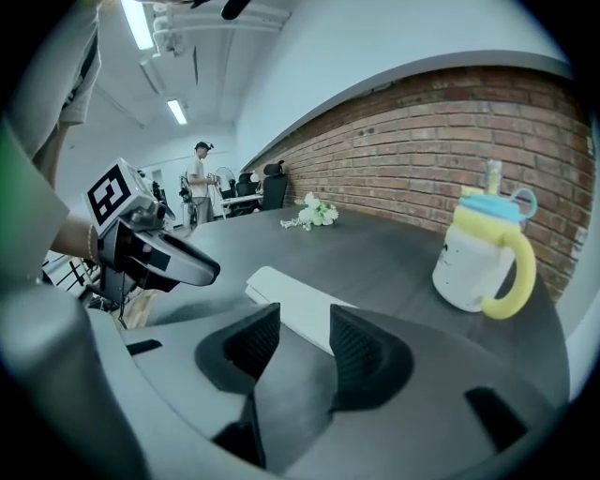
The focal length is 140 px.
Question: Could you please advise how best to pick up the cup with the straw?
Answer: Hold its handle, keeping it upright.

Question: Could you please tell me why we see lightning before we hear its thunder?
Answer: Light travels much faster than sound, so the flash reaches us first.

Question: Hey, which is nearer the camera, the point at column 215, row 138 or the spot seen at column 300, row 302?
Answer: The spot seen at column 300, row 302

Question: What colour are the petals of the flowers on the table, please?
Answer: White.

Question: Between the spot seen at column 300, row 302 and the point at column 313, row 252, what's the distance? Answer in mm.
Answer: 182 millimeters

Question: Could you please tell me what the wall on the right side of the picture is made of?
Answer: It is made of bricks.

